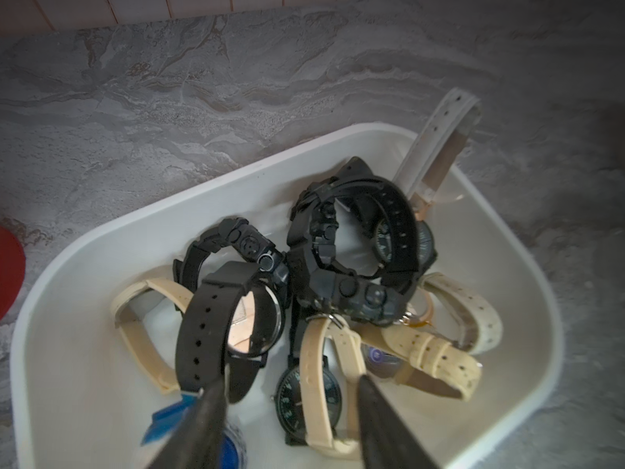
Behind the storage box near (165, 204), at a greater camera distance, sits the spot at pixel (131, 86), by 109 millimeters.
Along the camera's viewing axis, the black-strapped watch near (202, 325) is 105 millimeters out.
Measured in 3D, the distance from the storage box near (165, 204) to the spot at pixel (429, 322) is 179 millimeters.
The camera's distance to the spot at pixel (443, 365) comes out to 119 millimeters.
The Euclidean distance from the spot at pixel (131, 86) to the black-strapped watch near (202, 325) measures 251 millimeters.
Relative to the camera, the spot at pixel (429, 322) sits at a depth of 185 millimeters.
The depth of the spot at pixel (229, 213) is 154 millimeters.
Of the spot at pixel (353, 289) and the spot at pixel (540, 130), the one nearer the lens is the spot at pixel (353, 289).
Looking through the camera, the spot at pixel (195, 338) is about 102 millimeters away.
